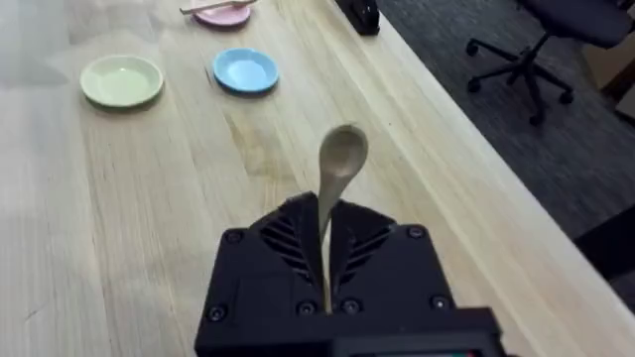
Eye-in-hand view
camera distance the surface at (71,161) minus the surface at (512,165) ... -142.1 centimeters
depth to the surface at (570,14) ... 164.6 centimeters
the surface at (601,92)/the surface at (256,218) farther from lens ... The surface at (601,92)
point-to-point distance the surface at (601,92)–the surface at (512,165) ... 120.2 centimeters
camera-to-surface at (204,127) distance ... 38.8 centimeters
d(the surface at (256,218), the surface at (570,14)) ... 192.6 centimeters
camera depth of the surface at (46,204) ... 30.3 centimeters
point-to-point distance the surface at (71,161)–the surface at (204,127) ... 12.4 centimeters
